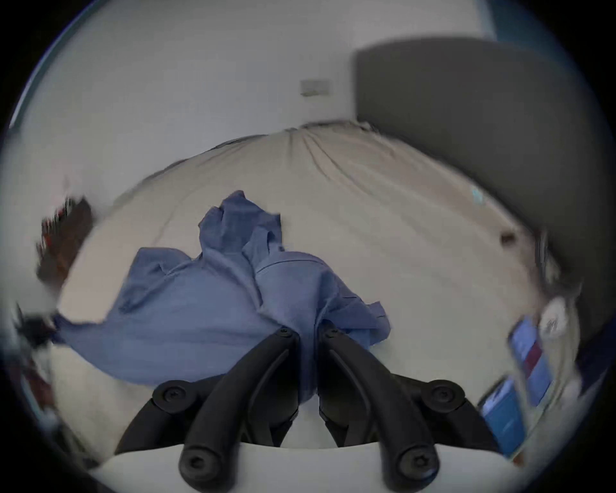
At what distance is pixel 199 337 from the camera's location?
0.200 metres

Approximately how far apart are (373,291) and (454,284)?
130 millimetres

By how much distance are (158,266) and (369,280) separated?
15.82 inches

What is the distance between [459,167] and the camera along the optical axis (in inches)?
16.46

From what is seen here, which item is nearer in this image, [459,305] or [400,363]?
[400,363]

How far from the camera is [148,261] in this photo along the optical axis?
12.03 inches

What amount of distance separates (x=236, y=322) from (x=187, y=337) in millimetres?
86

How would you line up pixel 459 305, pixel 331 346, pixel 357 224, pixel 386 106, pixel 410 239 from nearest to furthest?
pixel 331 346
pixel 459 305
pixel 410 239
pixel 357 224
pixel 386 106

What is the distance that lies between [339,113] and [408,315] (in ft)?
3.990

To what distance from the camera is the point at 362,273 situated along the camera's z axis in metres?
0.249

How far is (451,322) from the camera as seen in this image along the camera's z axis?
176 mm

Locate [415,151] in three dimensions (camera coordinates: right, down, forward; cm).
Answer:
(40.8, -36.2, 55.5)

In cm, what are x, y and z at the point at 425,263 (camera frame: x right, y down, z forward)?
(18.2, 2.5, 24.3)

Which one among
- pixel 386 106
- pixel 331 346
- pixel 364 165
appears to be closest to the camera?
pixel 331 346

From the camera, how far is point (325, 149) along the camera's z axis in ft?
1.988

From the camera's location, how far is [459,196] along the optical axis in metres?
0.346

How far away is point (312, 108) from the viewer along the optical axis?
0.909 m

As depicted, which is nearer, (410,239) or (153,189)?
(410,239)

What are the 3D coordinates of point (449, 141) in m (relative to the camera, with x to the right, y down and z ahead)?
(0.463, -0.347, 0.413)

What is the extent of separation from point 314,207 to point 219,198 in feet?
0.920

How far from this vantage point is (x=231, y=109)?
80.8cm

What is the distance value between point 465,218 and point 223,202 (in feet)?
1.705
